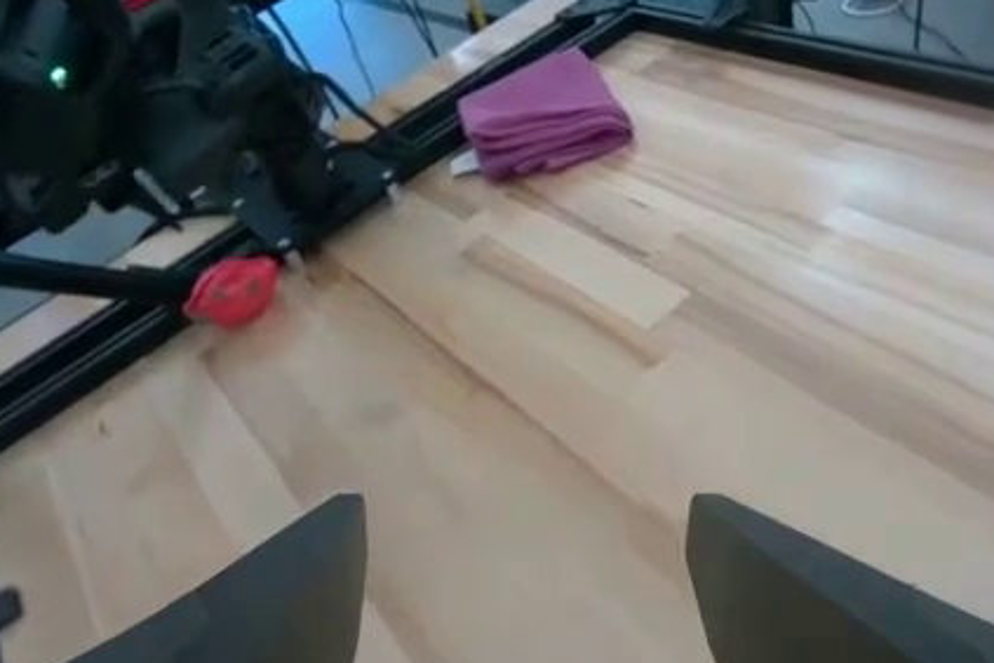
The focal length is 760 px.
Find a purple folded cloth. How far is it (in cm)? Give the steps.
Pixel: (541, 104)
Opposite edges: (476, 154), (609, 89)
Apparent size = √((609 - 476)² + (154 - 89)²) = 148 px
Actual size ≈ 12.5 cm
Depth = focal length · actual size / apparent size = 760 · 12.5 / 148 = 64.2 cm
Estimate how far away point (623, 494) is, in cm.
40.8
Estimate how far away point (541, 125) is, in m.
0.63
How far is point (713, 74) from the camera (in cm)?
66.5
